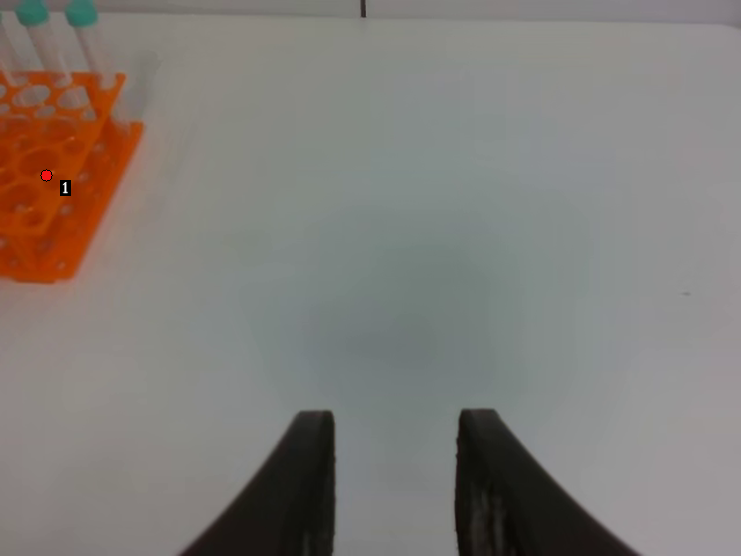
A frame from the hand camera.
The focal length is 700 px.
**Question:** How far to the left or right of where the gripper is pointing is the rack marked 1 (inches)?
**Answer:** In the left-right direction, the rack marked 1 is displaced from the claw by 7.9in to the left.

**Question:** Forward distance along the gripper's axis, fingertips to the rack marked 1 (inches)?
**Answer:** Along the gripper's pointing direction, the rack marked 1 lies ahead of the fingertips by 12.9in.

